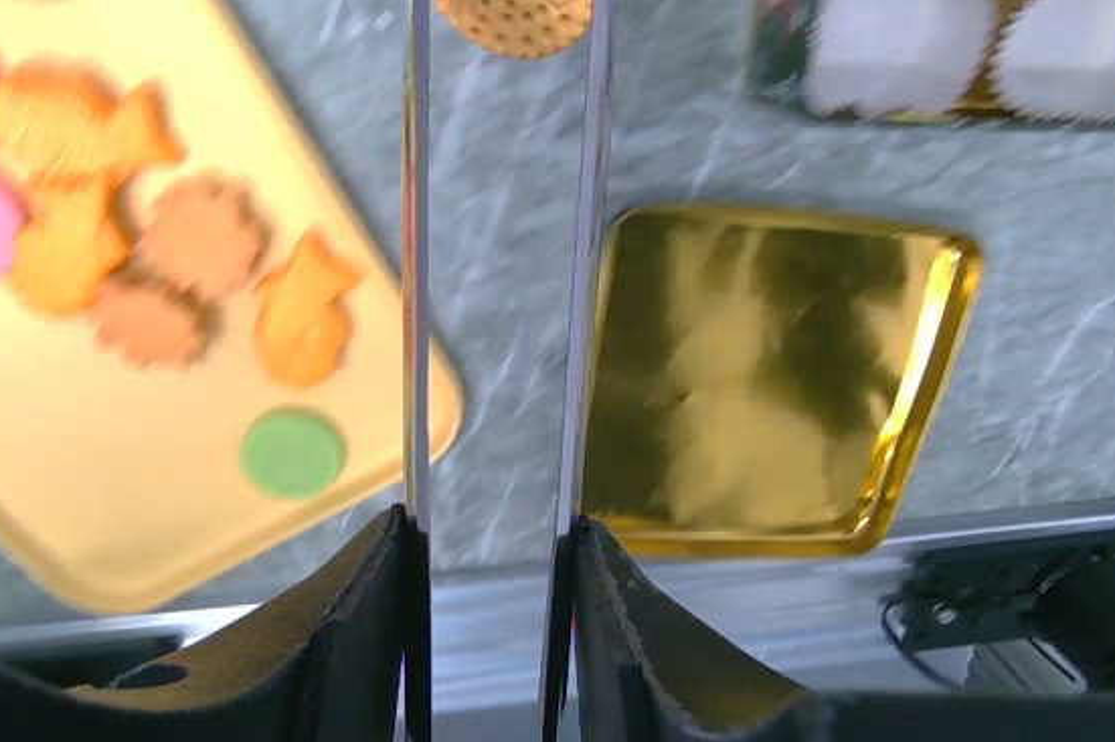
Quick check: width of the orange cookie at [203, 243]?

Approximately 4.2 cm.

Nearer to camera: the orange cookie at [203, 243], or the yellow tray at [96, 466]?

The orange cookie.

